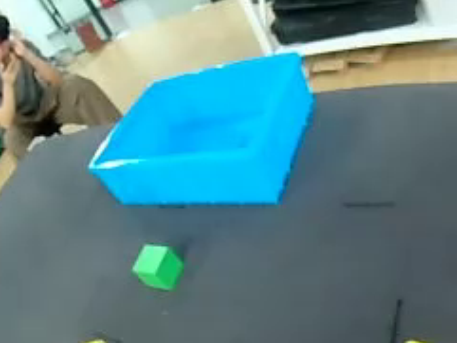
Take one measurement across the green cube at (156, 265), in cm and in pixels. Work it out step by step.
Real size ≈ 4.5 cm
Endpoints: (137, 257), (181, 276)
Size in pixels = √((181 - 137)² + (276 - 257)²) = 48 px
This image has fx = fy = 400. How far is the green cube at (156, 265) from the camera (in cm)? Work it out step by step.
Distance from the camera = focal length · real size / size in pixels = 400 · 4.5 / 48 = 37.5 cm
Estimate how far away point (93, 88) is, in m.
1.882
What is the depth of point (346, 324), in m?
0.281
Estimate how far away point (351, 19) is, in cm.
167.7
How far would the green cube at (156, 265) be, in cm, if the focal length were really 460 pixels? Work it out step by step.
Distance from the camera = focal length · real size / size in pixels = 460 · 4.5 / 48 = 43.1 cm
